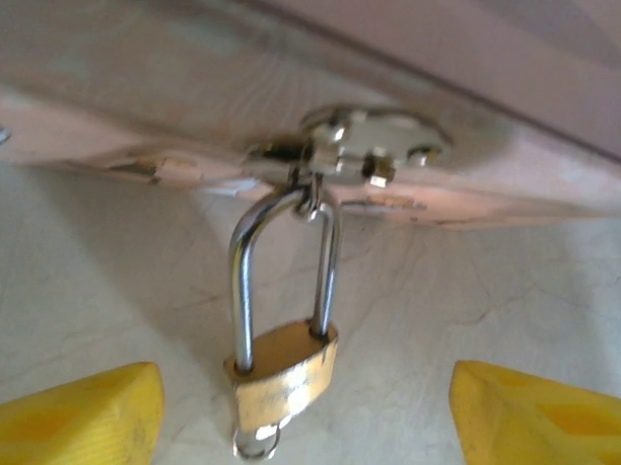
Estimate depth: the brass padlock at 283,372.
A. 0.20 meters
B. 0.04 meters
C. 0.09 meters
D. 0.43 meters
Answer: C
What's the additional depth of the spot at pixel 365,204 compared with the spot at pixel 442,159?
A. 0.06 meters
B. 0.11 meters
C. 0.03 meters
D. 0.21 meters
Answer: A
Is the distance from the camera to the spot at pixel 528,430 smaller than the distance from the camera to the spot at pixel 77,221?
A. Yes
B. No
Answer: A
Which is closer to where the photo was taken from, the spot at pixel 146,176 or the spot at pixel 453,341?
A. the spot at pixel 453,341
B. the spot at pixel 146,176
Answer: B
